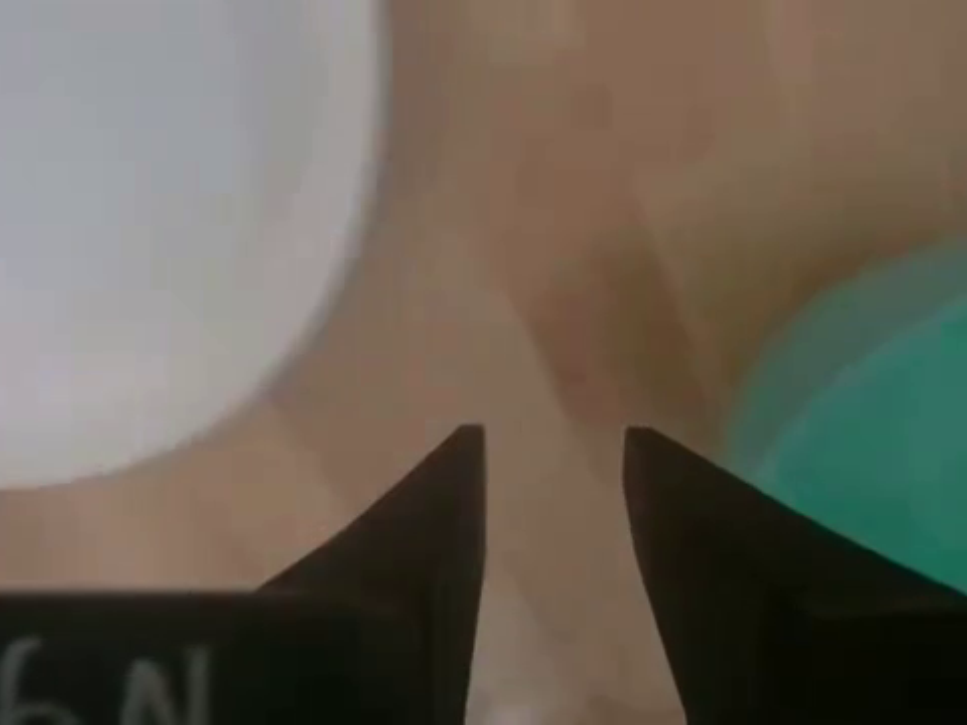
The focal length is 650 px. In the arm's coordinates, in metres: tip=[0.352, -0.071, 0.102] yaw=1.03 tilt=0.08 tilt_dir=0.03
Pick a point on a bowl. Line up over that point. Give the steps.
Bowl: pixel (929, 425)
Where the gripper would land: (503, 277)
Gap right in the picture ~ 0.152 m
Gap up in the picture ~ -0.053 m
Picture right, in the arm's axes = (cos(yaw), sin(yaw)) = (cos(1.03), sin(1.03)) = (0.515, 0.857)
Picture up, in the arm's axes = (-sin(yaw), cos(yaw)) = (-0.857, 0.515)
Move = gap right * picture right + gap up * picture up = 0.152 * (0.515, 0.857) + (-0.053) * (-0.857, 0.515) = (0.124, 0.103) m
Target = tip + move = (0.352, -0.071) + (0.124, 0.103) = (0.476, 0.032) m
Length of the move = sqrt(0.124**2 + 0.103**2) = 0.161 m
Lined up before the move (within 0.02 m)? 0.161 >= 0.02, so no
